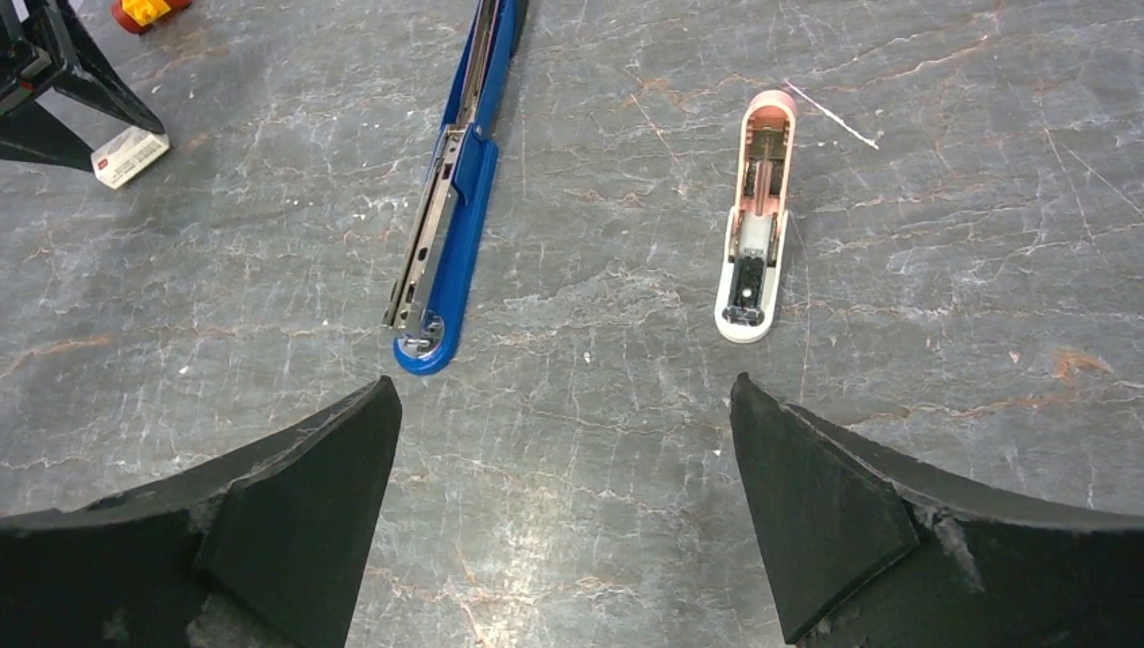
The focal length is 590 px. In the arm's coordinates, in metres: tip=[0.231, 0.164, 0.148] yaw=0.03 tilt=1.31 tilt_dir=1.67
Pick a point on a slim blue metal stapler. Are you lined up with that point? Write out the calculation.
Slim blue metal stapler: pixel (431, 289)
Going straight down, the gripper lands at: (647, 478)
Gap right in the image ≈ -0.107 m
Gap up in the image ≈ 0.100 m
Image right, in the arm's axes = (cos(yaw), sin(yaw)) = (cos(0.03), sin(0.03)) = (1.000, 0.030)
Image up, in the arm's axes = (-sin(yaw), cos(yaw)) = (-0.030, 1.000)
Move = gap right · image right + gap up · image up = -0.107 · (1.000, 0.030) + 0.100 · (-0.030, 1.000) = (-0.110, 0.097) m
Target = tip + move = (0.231, 0.164) + (-0.110, 0.097) = (0.121, 0.261) m
Distance to move = √((-0.110)² + 0.097²) = 0.147 m
Lined up (within 0.02 m)? 0.147 ≥ 0.02, so no
